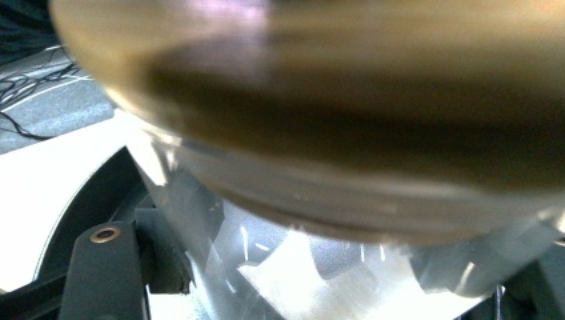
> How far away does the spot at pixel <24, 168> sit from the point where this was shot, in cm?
26.4 centimetres
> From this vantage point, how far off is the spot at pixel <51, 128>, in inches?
50.7 inches
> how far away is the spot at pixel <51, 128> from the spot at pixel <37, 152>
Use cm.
129.7 centimetres
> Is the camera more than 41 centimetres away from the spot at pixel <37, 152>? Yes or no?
No
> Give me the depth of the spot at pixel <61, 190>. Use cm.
24.5 centimetres
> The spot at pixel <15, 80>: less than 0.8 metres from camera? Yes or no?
No
